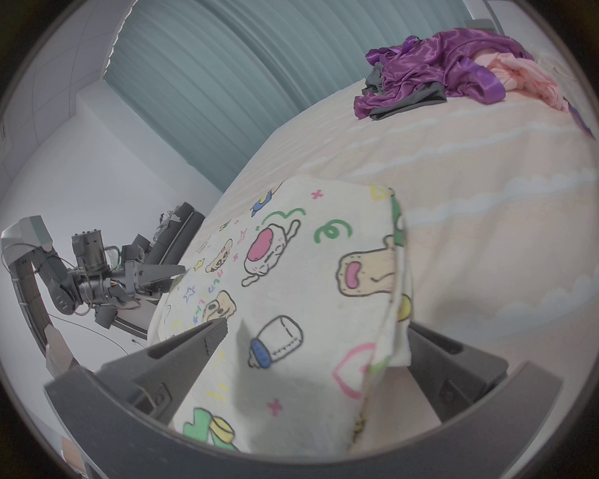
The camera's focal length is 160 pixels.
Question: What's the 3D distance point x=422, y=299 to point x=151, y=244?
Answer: I'd say 207.8cm.

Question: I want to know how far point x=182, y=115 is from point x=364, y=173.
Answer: Roughly 211.2cm.

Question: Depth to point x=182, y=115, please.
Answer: It's 121.6cm away.

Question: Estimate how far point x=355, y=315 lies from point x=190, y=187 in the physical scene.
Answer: The distance is about 224.4cm.

